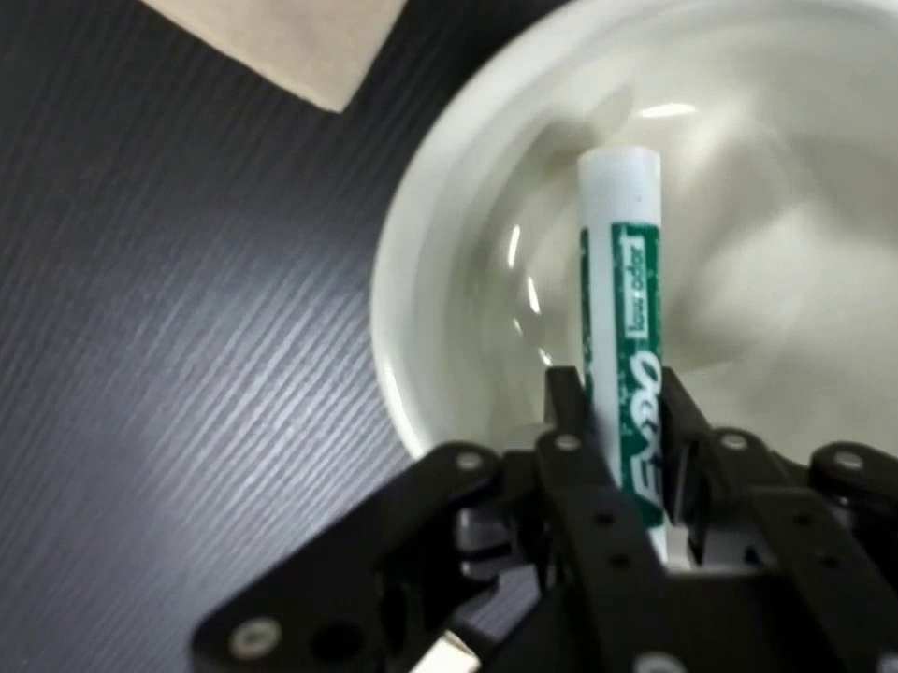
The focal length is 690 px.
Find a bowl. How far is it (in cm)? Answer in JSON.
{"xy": [871, 373], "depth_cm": 17.3}
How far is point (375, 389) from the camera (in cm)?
20.0
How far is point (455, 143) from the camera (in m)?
0.132
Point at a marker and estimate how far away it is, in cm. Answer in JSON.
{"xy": [620, 270], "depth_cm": 15.4}
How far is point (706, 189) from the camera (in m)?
0.173
